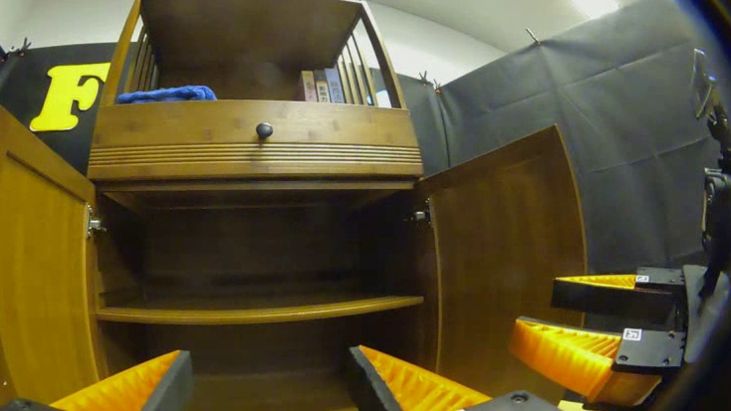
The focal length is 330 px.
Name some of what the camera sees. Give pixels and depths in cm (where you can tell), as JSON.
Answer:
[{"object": "blue cloth", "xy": [166, 95], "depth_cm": 45.1}, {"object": "wooden shoe cabinet", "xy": [254, 148], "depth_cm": 46.6}, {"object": "bare inner shelf", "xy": [256, 308]}]

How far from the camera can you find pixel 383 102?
98.9cm

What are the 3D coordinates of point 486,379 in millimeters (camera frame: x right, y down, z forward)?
(215, 294, 406)

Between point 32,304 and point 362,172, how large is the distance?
504mm

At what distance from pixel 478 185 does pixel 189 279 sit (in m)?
0.705

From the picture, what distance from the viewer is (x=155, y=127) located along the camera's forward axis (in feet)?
1.346

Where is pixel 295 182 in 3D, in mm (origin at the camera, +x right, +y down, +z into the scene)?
(-110, -41, 493)

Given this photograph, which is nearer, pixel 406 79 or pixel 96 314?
pixel 96 314

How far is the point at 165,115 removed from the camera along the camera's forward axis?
42.3cm

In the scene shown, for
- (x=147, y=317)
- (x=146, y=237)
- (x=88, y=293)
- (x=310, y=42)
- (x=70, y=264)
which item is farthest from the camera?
(x=310, y=42)

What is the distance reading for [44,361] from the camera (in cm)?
15.5

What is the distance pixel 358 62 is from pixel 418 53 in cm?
147.1

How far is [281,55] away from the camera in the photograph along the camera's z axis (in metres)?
0.895

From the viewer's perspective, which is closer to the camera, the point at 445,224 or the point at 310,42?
the point at 445,224

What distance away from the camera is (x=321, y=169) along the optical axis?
499mm

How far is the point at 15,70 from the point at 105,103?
93.7 centimetres

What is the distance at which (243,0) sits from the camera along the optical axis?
646mm

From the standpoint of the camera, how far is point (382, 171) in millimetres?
544
